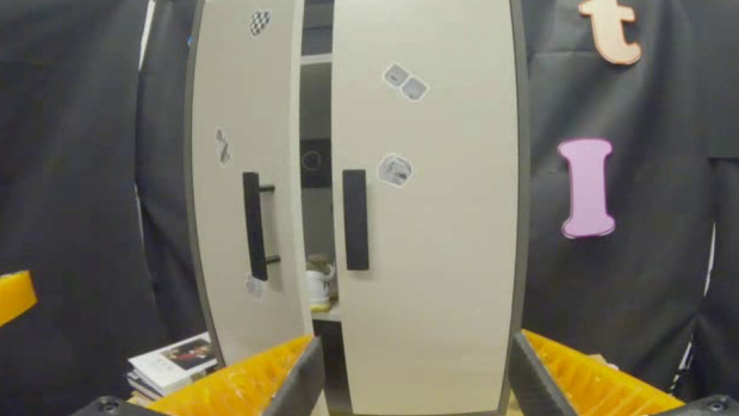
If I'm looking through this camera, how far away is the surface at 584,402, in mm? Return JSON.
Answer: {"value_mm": 88}
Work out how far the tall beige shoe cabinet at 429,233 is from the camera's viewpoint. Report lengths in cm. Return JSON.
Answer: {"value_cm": 49}
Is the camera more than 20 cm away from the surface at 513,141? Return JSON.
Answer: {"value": true}
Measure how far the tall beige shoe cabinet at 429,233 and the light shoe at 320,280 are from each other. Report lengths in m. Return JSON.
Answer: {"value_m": 0.21}
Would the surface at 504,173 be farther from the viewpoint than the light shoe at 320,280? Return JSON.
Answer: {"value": false}
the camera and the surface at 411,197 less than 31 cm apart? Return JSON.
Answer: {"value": false}
